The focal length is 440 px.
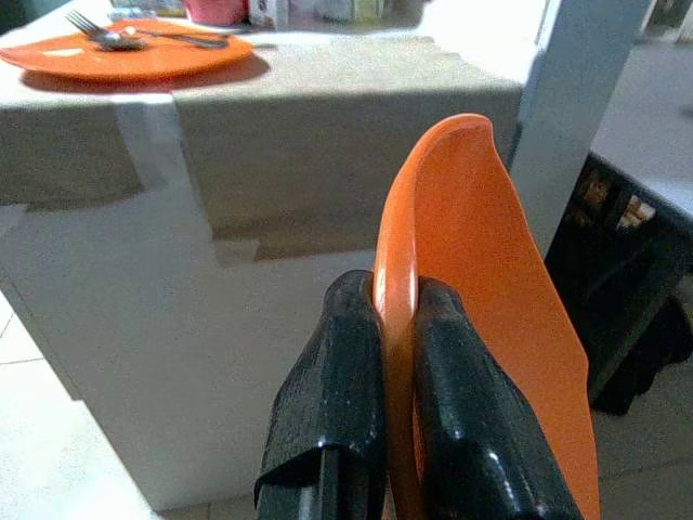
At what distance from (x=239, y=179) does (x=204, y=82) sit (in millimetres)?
87

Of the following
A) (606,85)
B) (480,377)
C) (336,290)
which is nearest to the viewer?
(480,377)

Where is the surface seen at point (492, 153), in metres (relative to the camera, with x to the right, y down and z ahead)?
(0.053, -0.040, 0.164)

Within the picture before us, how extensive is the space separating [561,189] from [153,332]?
1.609ft

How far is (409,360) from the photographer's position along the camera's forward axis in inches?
2.91

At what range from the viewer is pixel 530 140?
0.440 metres

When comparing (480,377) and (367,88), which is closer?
(480,377)

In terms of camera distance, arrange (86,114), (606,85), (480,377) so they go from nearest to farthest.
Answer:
1. (480,377)
2. (86,114)
3. (606,85)

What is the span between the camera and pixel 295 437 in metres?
0.059

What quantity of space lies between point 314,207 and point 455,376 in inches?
15.10

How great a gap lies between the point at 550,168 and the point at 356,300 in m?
0.457

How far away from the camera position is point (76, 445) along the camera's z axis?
0.866 meters

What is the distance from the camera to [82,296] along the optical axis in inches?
17.90

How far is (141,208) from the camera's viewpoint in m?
0.403

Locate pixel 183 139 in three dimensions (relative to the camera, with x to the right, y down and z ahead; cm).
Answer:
(-14.1, -10.3, 37.0)

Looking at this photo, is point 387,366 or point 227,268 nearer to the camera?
point 387,366

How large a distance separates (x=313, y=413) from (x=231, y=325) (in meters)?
0.480

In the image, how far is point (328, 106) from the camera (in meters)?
0.380

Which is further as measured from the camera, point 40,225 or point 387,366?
point 40,225

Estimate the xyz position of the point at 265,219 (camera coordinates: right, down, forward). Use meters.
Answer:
(-0.083, -0.041, 0.434)

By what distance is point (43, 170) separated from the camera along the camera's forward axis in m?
0.356

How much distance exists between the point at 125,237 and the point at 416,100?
0.300 meters

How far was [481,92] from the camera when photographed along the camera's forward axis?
40.0 centimetres
